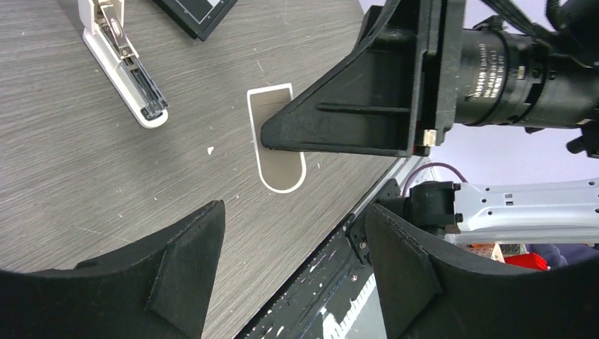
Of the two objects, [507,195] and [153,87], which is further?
[507,195]

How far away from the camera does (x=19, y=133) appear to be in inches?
9.25

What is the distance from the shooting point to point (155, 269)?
0.08 meters

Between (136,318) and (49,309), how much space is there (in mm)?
22

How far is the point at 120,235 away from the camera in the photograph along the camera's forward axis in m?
0.27

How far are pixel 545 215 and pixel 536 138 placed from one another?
1.036 feet

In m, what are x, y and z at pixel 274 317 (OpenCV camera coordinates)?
(-0.030, 0.178, 0.370)

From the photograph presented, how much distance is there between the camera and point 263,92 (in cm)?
17.6

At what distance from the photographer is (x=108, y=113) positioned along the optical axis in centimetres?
28.2

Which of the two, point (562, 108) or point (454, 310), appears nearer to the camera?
point (454, 310)

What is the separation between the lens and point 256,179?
15.34 inches

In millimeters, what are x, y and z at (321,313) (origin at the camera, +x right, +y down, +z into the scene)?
(30, 197, 423)

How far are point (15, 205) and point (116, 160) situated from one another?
3.07 inches

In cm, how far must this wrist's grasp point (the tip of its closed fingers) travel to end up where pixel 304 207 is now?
29.5

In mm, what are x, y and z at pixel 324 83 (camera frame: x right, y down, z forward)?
(13, -46, 162)

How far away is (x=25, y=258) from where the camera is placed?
0.23m

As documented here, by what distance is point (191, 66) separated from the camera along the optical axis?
352 mm

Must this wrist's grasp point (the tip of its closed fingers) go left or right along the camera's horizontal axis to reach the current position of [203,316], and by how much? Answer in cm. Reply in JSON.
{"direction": "left", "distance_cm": 3.4}

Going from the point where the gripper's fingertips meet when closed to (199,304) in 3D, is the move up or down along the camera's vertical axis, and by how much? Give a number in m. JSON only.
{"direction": "down", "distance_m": 0.030}

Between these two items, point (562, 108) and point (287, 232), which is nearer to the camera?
point (562, 108)

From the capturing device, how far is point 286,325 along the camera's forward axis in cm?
38.1

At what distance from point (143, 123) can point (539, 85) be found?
0.32 meters

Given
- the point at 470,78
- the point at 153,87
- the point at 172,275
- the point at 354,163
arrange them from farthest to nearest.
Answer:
the point at 354,163, the point at 153,87, the point at 470,78, the point at 172,275

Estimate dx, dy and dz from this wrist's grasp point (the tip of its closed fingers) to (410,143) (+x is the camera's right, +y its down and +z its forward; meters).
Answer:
(0.059, -0.032, 0.006)

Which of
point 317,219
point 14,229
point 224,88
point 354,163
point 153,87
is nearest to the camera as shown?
point 14,229

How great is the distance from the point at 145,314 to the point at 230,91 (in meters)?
0.35

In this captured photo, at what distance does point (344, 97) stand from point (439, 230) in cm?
36.8
